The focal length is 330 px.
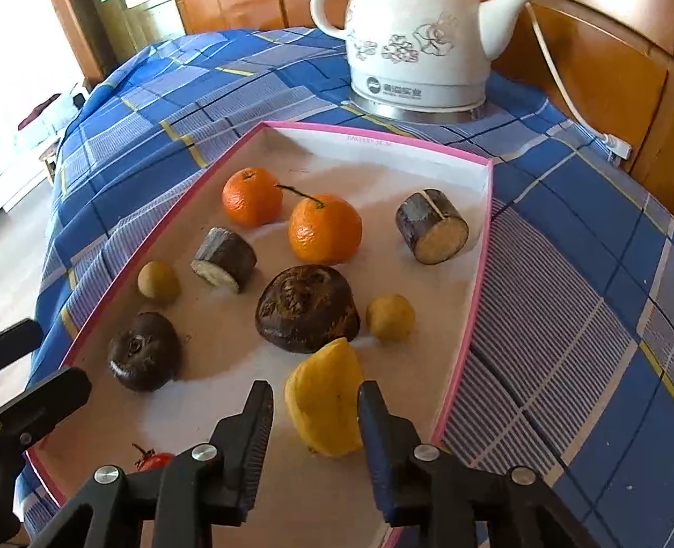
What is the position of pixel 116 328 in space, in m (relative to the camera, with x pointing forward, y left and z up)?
(0.172, 0.138, -0.032)

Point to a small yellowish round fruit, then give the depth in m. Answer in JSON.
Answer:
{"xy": [389, 318], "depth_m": 0.155}

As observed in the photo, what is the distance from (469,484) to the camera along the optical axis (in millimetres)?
64

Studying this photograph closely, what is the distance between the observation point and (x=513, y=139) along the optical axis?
275 mm

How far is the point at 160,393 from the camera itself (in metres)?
0.152

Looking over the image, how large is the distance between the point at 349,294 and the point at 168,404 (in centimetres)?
11.2

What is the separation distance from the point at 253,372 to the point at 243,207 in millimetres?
104

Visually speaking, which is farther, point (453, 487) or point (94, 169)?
point (94, 169)

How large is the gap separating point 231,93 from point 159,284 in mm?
291

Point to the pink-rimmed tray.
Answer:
[474,291]

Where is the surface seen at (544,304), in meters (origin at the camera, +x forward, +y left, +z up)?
(0.173, -0.128, -0.016)

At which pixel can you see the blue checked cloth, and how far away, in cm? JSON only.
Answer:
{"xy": [589, 313], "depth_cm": 16.6}

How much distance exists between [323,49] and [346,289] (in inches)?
18.17

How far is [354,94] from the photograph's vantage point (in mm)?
319

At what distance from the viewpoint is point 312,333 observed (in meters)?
0.145

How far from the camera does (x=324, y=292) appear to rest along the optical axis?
15.3 cm

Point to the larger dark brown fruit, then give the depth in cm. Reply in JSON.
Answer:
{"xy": [306, 307], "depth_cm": 14.8}

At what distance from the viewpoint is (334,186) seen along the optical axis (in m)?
0.236

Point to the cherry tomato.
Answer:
(153, 459)

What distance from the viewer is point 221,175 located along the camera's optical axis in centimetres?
23.5

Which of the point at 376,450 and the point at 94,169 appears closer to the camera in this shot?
the point at 376,450
